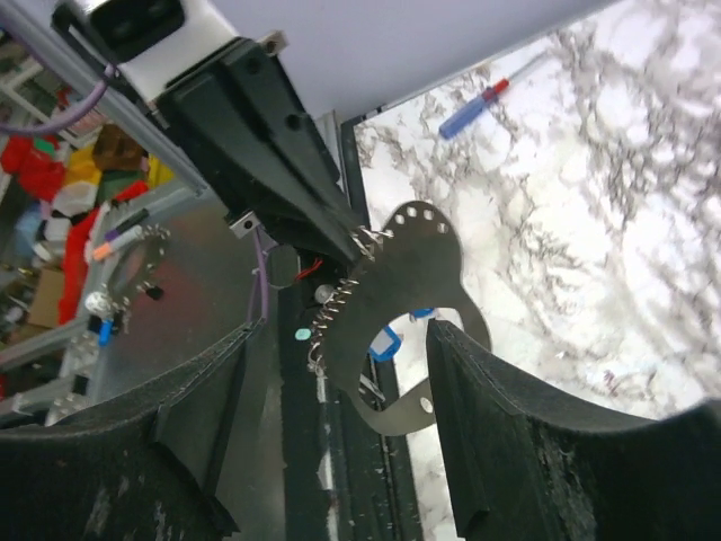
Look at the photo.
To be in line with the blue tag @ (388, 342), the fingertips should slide 0.019 m right.
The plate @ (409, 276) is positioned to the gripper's right.
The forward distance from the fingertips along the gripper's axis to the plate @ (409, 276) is 0.048 m.
